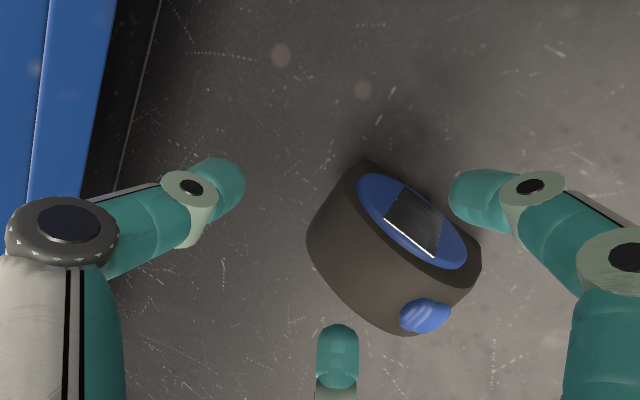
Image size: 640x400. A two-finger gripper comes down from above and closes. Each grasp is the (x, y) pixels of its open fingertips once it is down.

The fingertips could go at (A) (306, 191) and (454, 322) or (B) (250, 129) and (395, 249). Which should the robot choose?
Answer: A

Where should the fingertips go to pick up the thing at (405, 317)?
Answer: [[358, 317], [446, 167]]

